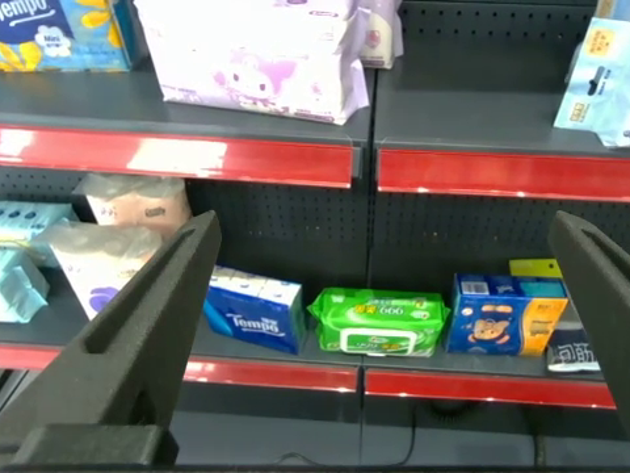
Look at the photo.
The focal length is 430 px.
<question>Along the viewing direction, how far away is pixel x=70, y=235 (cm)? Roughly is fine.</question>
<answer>62</answer>
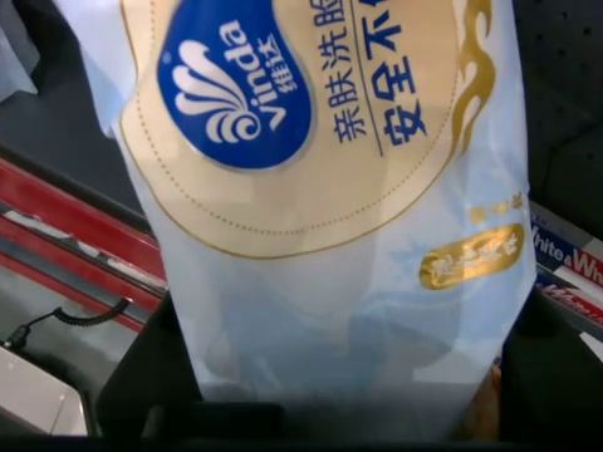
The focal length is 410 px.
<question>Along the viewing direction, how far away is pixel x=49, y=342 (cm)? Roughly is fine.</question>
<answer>105</answer>
